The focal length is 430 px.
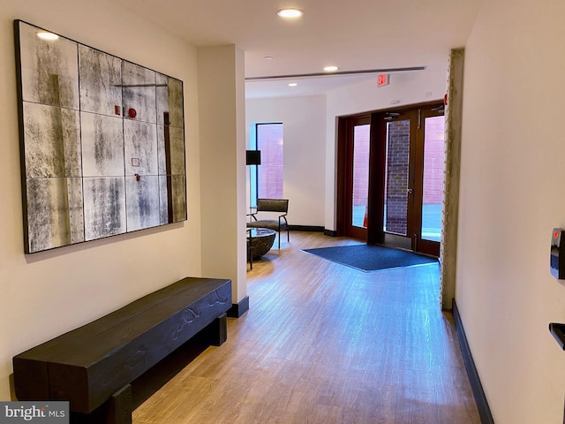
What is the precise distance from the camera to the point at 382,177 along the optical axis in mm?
7305

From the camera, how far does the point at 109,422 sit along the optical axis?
2219mm

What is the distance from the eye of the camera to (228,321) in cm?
394

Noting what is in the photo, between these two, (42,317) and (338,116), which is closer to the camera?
(42,317)

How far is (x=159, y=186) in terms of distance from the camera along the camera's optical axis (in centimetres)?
329

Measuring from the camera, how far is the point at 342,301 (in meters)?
4.48

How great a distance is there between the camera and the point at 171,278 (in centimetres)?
360

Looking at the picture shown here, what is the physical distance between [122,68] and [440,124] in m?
4.77

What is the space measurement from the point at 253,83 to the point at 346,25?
12.5 ft

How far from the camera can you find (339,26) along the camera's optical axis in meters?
3.32

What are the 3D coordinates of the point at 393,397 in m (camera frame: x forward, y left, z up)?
(2.62, -0.68, -1.13)

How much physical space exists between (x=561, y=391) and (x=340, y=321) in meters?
2.74

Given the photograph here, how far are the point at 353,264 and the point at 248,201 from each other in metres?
3.73

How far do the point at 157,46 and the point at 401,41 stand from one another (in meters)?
2.04

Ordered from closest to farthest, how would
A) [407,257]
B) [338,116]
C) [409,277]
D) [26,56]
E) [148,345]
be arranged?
[26,56] → [148,345] → [409,277] → [407,257] → [338,116]

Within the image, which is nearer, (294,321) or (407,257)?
(294,321)

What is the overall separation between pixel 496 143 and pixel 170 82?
7.97ft

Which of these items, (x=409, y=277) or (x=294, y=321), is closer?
(x=294, y=321)

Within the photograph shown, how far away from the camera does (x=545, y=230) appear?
1.39 metres

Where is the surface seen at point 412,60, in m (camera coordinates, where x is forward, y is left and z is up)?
(4.42, -1.34, 1.56)

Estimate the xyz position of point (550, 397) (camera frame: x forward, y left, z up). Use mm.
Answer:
(1310, -817, -567)

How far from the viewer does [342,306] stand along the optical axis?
14.2 ft

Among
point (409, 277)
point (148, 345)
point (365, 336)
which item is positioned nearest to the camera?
point (148, 345)
